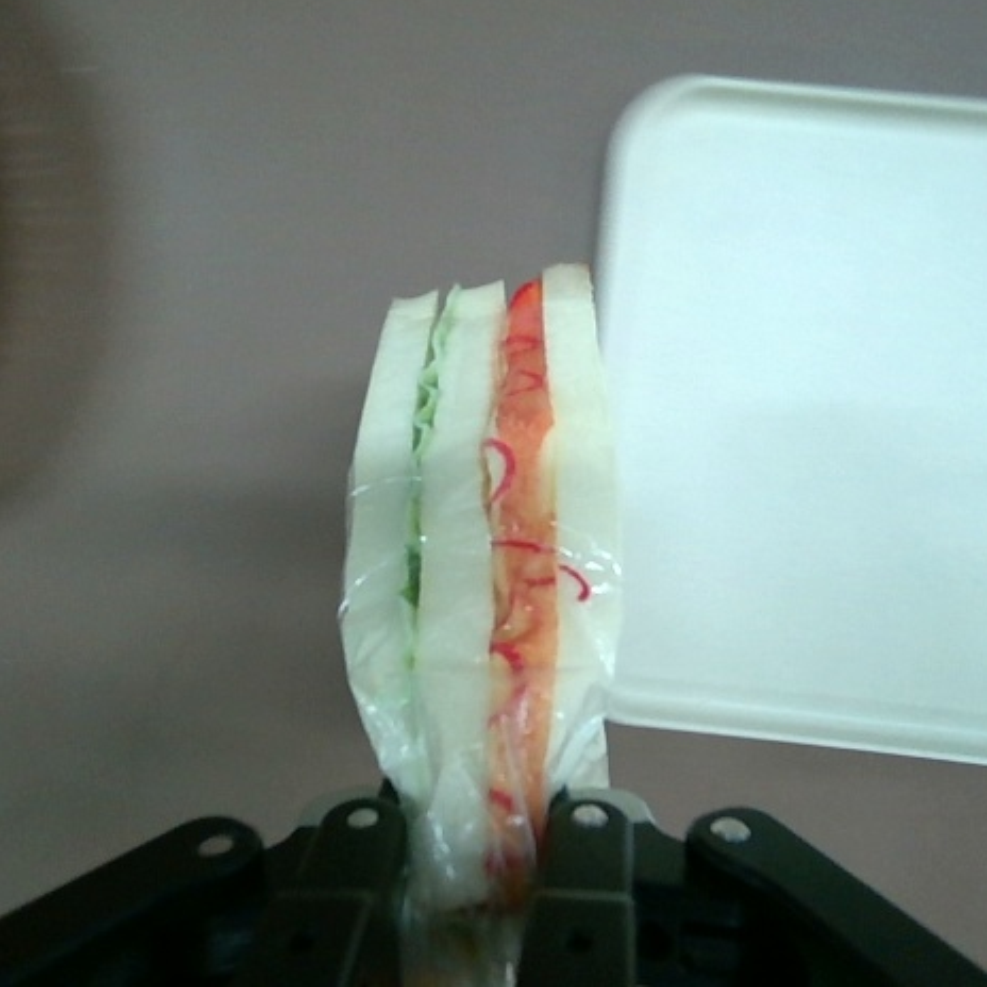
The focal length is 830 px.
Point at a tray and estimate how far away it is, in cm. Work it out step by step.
Position in the image: (926, 415)
Opposite edges: (909, 96), (909, 756)
Span in pixels = 756 - 96 = 660 px
True span ≈ 27.2 cm
Distance = focal length · true span / span in pixels = 830 · 27.2 / 660 = 34.2 cm
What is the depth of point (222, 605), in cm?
37.0
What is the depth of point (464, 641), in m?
0.129
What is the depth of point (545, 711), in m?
0.125
